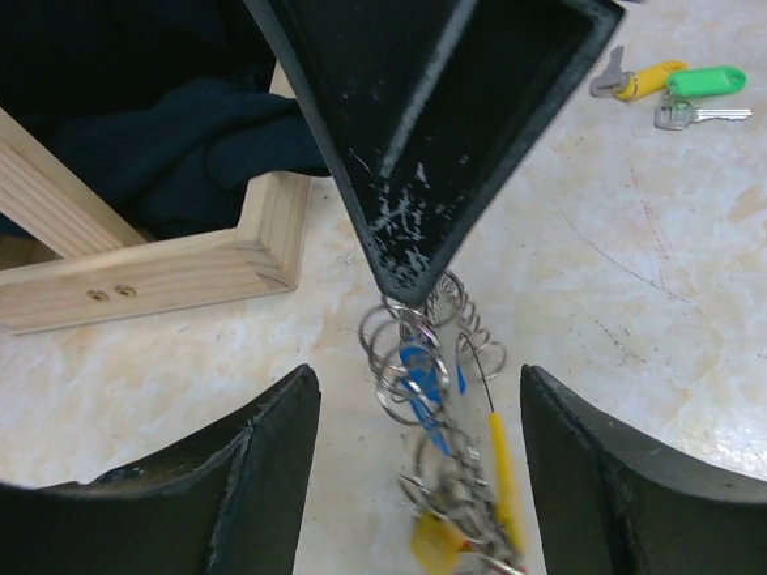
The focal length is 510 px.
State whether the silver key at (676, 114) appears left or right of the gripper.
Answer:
It's right for the silver key at (676, 114).
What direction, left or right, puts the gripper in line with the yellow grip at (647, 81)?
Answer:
Right, no doubt.
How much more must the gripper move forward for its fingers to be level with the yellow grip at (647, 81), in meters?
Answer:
Roughly 0.251 m ahead of the tips.
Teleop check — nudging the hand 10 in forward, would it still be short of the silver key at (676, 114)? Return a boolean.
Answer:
False
